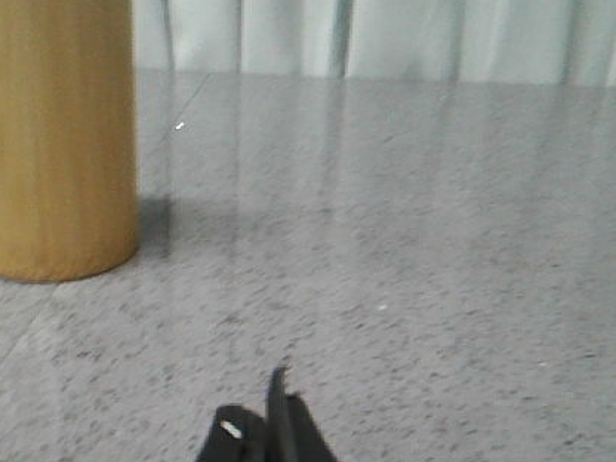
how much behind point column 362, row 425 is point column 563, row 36 48.0 centimetres
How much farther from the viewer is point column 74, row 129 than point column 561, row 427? 4.9 centimetres
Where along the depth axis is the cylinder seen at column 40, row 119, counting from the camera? 29.9 centimetres
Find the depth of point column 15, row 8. 28.0 centimetres
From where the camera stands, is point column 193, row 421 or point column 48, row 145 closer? point column 193, row 421
